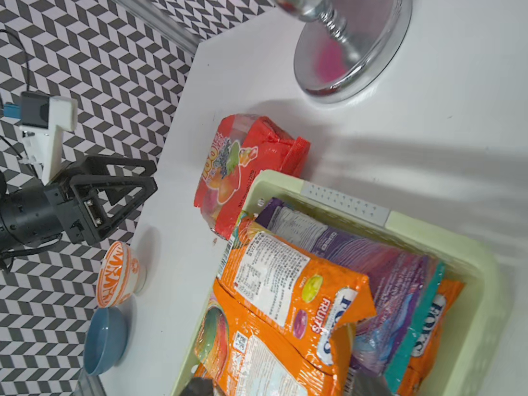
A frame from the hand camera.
How much does the wrist need to advance for the fingertips to be even with the purple packet near (351, 250)? ~12.8 centimeters
How far laterally do the gripper fingers have to travel to be aligned with the purple packet near (351, 250)? 6.5 centimeters to the right
